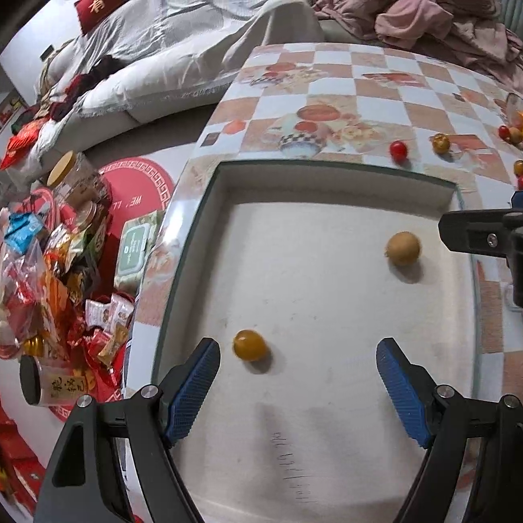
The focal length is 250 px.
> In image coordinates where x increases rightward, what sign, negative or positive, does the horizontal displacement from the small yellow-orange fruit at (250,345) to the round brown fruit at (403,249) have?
positive
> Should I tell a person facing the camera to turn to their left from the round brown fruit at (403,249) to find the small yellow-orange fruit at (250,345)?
no
